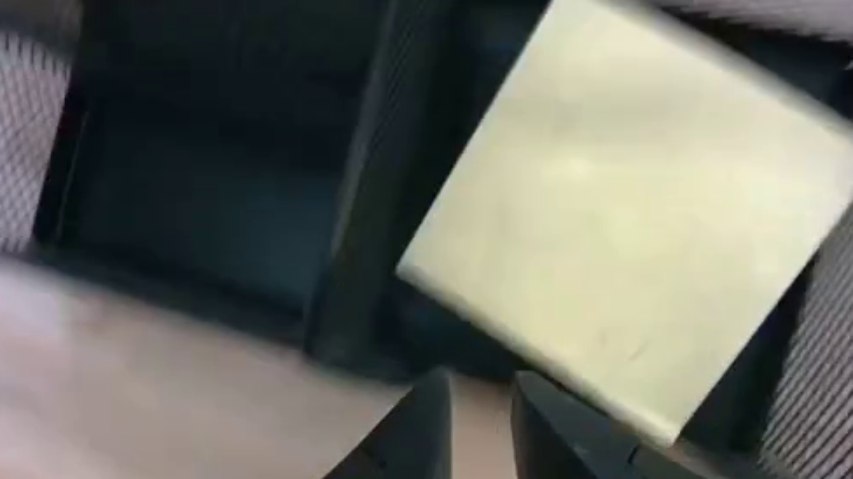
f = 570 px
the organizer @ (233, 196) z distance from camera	166mm
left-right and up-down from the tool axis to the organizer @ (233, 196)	left by 71mm, up by 26mm
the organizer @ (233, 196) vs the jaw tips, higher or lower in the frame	higher
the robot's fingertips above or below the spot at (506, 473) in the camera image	above
